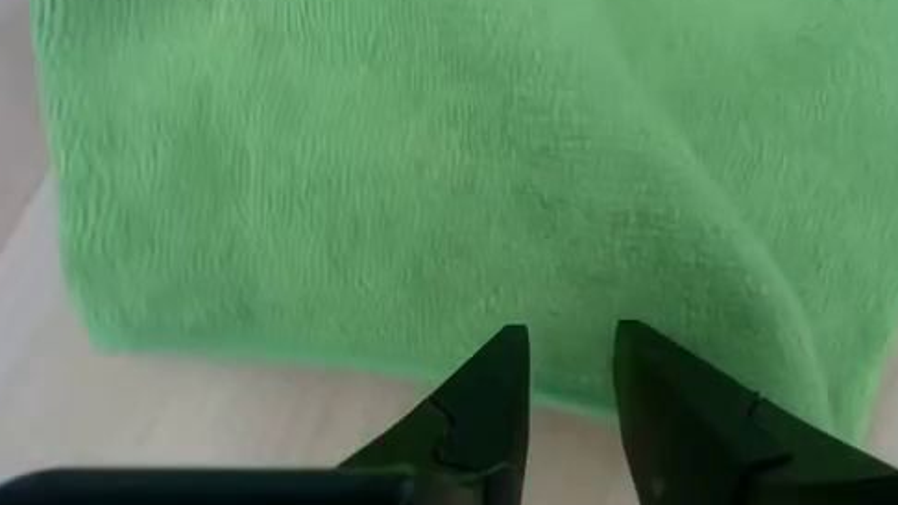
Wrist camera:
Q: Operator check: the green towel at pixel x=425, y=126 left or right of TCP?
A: left
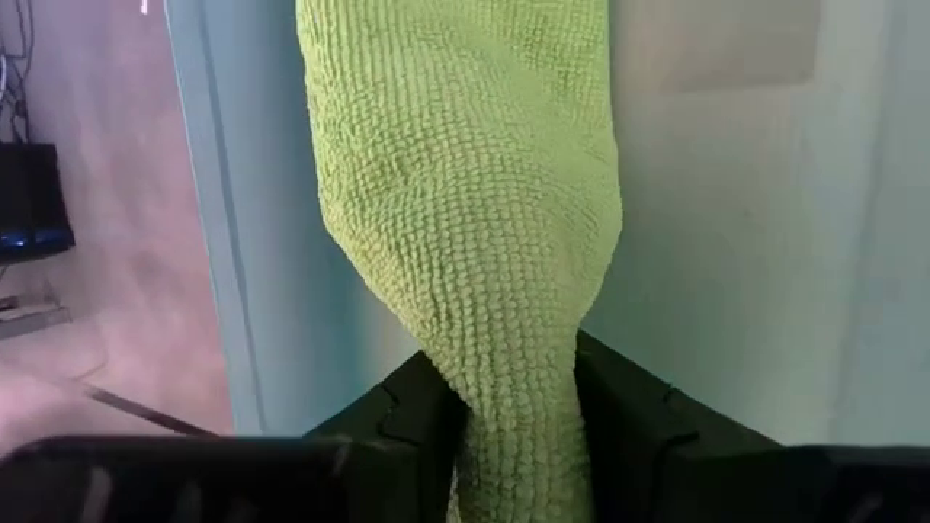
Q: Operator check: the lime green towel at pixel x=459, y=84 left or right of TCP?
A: left
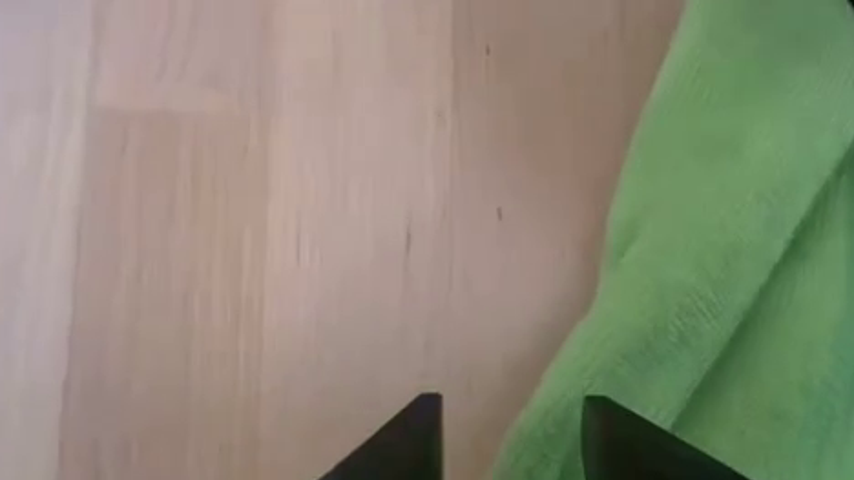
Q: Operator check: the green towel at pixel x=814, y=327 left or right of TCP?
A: right
